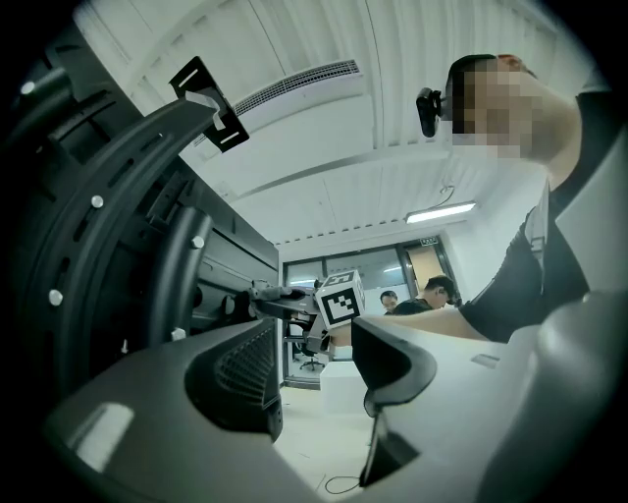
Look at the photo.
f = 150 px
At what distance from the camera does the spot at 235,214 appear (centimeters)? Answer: 42.9 cm
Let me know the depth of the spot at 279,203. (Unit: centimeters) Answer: 213.3 cm
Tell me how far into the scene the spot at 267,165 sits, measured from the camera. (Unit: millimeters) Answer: 1210 mm
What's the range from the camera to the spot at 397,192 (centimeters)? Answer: 199.8 cm
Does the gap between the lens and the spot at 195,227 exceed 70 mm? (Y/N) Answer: Y
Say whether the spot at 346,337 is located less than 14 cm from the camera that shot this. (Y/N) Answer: N
